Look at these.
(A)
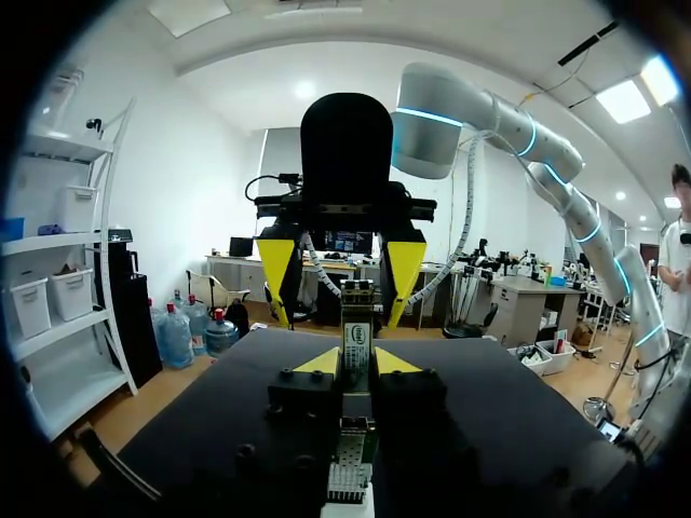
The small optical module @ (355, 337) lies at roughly 0.1 metres from the camera.
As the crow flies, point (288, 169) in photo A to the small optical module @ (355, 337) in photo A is 3.2 metres.
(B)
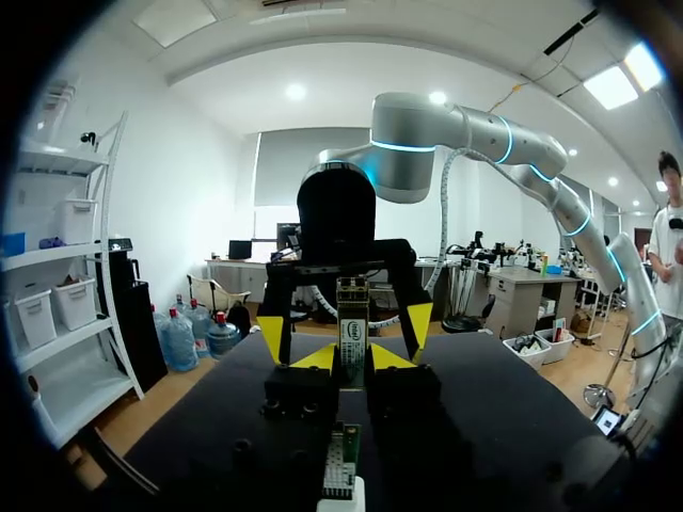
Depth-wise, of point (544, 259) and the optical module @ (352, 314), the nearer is the optical module @ (352, 314).
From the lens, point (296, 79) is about 1.6 metres away.
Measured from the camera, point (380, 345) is 0.5 metres away.
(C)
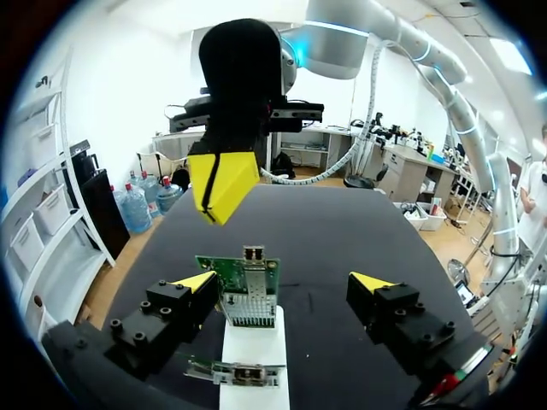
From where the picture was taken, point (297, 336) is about 0.2 metres away.
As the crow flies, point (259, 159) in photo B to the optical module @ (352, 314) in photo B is 3.4 metres.
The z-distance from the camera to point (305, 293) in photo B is 2.9 metres.
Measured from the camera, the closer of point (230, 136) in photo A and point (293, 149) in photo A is point (230, 136) in photo A.
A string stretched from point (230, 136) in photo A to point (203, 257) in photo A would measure 1.6 metres.
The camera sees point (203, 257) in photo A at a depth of 2.2 metres.
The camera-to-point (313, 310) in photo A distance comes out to 2.8 metres.
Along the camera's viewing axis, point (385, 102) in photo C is 2.1 metres out.
